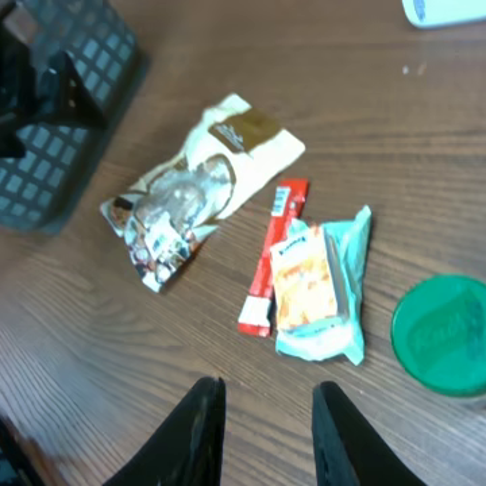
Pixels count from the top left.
Looking down the gripper's axis, the fingertips are behind the white barcode label at (282, 191) by 0.350 metres.
The side offset from the fingertips to the jar at (456, 338) works out to 0.099 metres right.
To line the gripper up with the white barcode label at (282, 191), it needs to move 0.009 metres right.
For the fingertips to be even with the jar at (456, 338), the arm must advance 0.121 metres.
